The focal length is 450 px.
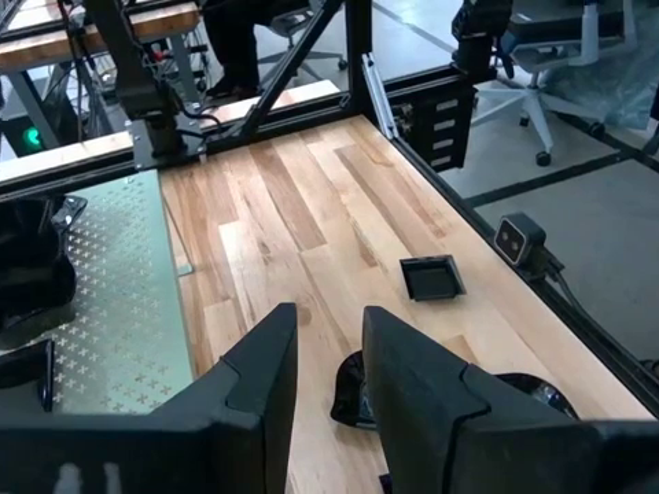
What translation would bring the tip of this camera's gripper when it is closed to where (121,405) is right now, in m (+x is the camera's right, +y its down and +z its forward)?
(-0.137, 0.083, 0.167)

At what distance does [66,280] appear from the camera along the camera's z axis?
0.338 metres

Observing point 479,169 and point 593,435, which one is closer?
point 593,435

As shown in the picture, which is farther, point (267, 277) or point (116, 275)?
point (267, 277)

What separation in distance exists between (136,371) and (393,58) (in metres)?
2.976

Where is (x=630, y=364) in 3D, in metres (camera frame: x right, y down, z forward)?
(0.283, 0.111, 0.437)

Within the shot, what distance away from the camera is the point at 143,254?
0.383 m

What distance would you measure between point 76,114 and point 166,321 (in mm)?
2326

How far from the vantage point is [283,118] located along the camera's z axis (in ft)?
2.700

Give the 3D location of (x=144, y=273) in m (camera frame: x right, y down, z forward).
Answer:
(-0.157, 0.023, 0.365)

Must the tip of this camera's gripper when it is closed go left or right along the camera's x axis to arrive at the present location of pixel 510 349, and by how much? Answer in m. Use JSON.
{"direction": "right", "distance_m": 0.179}

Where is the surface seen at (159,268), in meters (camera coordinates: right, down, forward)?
(-0.145, 0.018, 0.370)

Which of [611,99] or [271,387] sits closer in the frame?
[271,387]

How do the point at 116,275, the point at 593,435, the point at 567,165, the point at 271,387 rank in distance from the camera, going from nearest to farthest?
the point at 593,435 → the point at 271,387 → the point at 116,275 → the point at 567,165

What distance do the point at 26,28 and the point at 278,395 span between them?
1.974m

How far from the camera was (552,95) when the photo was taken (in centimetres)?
215.4

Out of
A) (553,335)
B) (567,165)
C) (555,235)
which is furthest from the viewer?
(567,165)

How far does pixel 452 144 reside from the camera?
932mm

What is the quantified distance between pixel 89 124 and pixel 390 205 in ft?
7.130

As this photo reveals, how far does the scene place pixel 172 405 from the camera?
5.8 cm

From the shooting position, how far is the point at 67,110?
6.825ft

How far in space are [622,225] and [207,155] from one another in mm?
1580

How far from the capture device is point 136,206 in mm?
436

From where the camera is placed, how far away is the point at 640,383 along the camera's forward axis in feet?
1.387

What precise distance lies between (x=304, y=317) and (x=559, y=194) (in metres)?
1.669

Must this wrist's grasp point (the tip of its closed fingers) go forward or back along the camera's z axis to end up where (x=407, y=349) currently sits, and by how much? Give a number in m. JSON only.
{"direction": "back", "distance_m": 0.028}

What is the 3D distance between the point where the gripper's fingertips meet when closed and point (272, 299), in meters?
0.429
